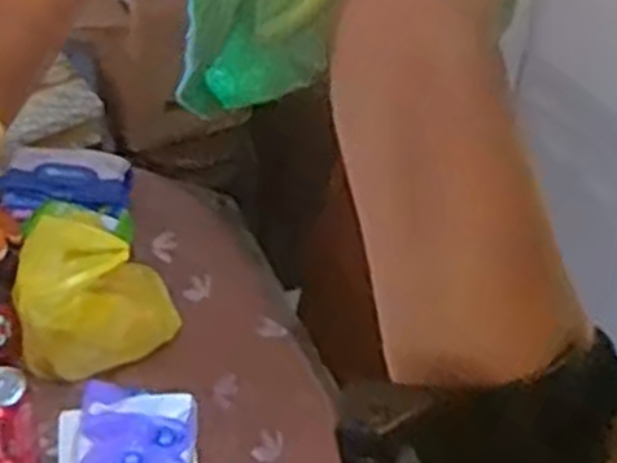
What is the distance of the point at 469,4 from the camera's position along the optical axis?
1.000 ft

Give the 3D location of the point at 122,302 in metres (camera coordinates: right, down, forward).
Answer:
(-0.259, 0.100, 1.349)

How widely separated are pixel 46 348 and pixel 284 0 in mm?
998

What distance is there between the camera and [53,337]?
123.0 centimetres

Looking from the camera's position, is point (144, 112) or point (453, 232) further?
point (144, 112)

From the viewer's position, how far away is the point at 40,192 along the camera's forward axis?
1.54 metres

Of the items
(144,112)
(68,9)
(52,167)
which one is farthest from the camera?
(144,112)

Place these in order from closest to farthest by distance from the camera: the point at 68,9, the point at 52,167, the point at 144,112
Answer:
the point at 68,9 < the point at 52,167 < the point at 144,112

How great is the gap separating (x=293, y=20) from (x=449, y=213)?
77 mm

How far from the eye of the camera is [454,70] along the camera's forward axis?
12.03 inches

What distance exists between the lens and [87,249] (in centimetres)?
124.0

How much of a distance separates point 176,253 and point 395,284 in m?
1.27

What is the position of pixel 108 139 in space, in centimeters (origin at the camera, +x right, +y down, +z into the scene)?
(-41.1, -19.0, 197.7)

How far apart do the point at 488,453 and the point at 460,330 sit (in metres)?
0.04

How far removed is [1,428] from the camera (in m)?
1.10

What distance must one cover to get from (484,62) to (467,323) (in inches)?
3.22

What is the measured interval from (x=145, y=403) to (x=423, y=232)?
0.85m

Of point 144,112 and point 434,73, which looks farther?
point 144,112

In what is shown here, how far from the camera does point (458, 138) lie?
30.6 centimetres

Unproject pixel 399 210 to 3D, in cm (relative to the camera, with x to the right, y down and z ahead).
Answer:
(2.8, -0.7, 31.7)

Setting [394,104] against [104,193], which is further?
[104,193]

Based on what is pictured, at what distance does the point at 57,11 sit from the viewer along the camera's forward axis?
0.29m

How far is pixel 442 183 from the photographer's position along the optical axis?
1.016ft
